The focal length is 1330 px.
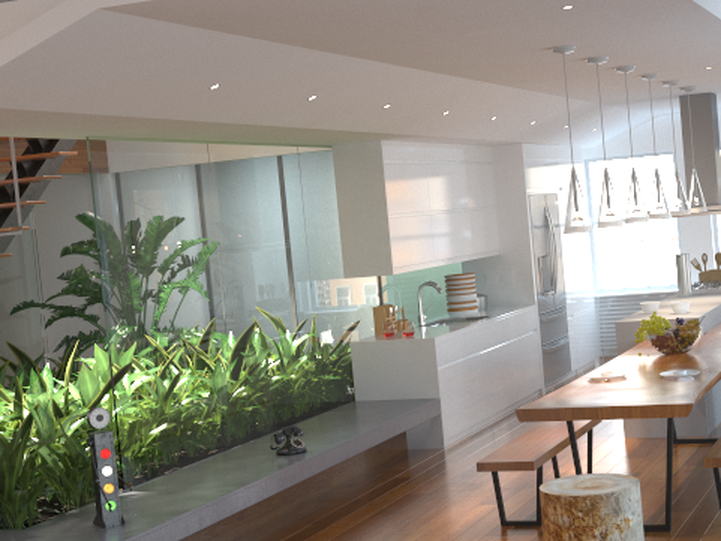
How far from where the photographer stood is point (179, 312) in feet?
25.7

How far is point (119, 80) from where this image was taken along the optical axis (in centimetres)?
569

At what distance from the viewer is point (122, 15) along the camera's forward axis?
498 cm

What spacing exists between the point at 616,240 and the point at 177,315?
295 inches

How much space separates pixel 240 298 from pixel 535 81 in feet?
7.99

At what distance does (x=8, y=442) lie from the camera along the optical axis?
6972mm

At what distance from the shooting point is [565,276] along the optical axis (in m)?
12.8

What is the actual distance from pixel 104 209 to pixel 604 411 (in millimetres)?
2879

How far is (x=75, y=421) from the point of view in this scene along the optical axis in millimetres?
7441

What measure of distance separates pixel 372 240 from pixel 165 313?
239 centimetres

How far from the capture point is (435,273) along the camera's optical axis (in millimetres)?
11551

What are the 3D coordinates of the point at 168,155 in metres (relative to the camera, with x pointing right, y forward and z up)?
(-1.10, 7.86, 0.67)

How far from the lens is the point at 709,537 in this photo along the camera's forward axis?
640 centimetres

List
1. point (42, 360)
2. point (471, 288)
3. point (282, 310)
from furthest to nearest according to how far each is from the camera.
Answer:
1. point (471, 288)
2. point (42, 360)
3. point (282, 310)

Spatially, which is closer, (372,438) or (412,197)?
(372,438)

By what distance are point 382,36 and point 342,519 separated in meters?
2.96

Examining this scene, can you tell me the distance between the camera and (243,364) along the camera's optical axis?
27.8 ft

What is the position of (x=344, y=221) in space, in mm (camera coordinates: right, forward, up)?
(-116, 9829, 363)

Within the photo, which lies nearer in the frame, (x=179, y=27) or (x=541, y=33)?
(x=179, y=27)

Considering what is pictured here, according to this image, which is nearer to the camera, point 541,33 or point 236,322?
point 541,33

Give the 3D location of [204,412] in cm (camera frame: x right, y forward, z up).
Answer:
(-92, 802, -85)

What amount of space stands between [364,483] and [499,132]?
3.44m

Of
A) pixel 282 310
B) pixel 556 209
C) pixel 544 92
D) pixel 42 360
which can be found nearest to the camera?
pixel 282 310
